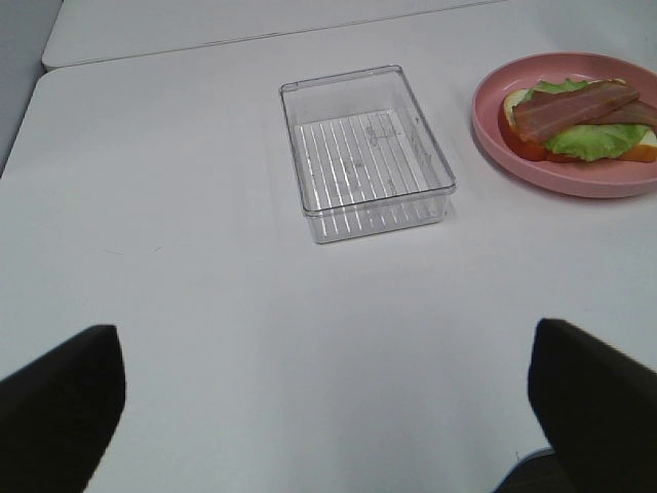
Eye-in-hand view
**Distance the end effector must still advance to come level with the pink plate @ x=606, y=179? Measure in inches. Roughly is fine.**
14in.

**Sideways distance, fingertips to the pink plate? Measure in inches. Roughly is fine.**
Right: 10in.

